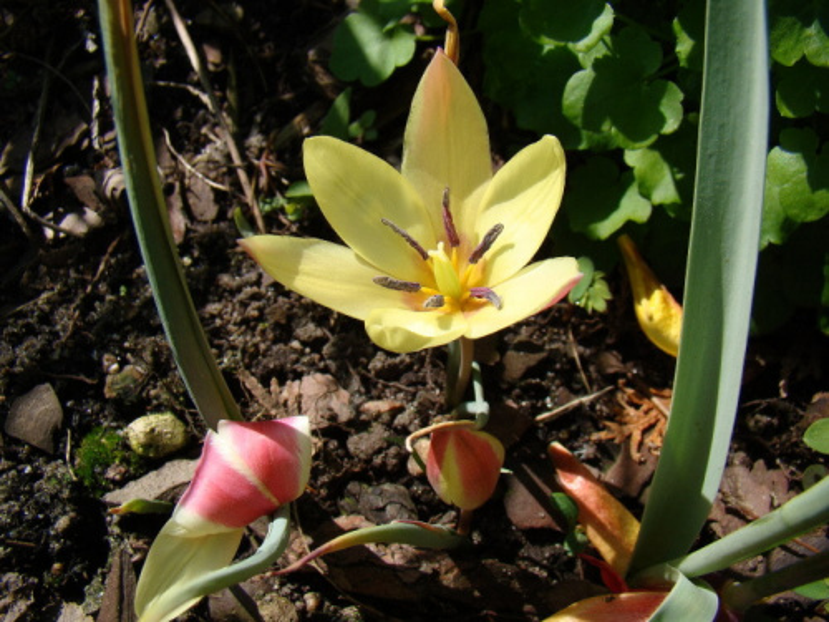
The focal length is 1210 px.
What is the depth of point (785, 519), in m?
0.217
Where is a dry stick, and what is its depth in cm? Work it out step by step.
Pixel: (571, 405)
Edge pixels: (536, 422), (614, 387)
Span in the image = √((614 − 536)² + (422 − 387)²) = 85 px
Physical span ≈ 2.1 cm
Depth = focal length × physical span / span in the image = 1210 × 2.1 / 85 = 29.9 cm
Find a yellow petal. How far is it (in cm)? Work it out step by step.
Pixel: (446, 143)
Edge pixels: (440, 50), (461, 233)
Span in the image = √((461 − 440)² + (233 − 50)²) = 184 px
Physical span ≈ 3.9 cm
Depth = focal length × physical span / span in the image = 1210 × 3.9 / 184 = 25.6 cm
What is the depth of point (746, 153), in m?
0.227
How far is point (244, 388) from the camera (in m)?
0.301
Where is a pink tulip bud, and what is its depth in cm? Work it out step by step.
Pixel: (246, 473)
Edge pixels: (179, 523), (307, 427)
Span in the image = √((307 − 179)² + (523 − 427)²) = 160 px
Physical span ≈ 3.1 cm
Depth = focal length × physical span / span in the image = 1210 × 3.1 / 160 = 23.4 cm
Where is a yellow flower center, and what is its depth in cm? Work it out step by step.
Pixel: (448, 269)
Edge pixels: (383, 223), (499, 297)
Span in the image = √((499 − 383)² + (297 − 223)²) = 138 px
Physical span ≈ 3.0 cm
Depth = focal length × physical span / span in the image = 1210 × 3.0 / 138 = 26.3 cm
